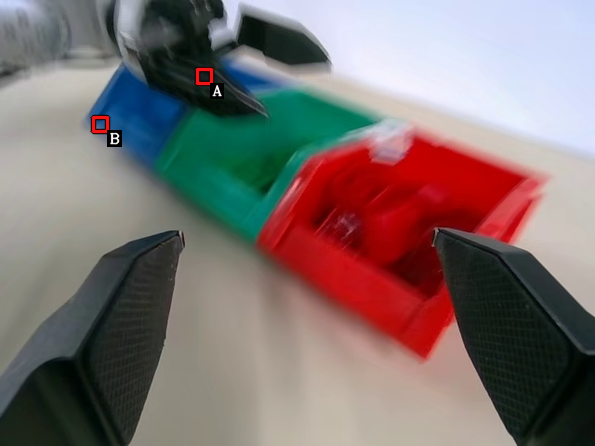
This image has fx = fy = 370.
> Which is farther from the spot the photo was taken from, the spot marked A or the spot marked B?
spot marked B
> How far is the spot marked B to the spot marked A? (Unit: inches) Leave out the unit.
8.0
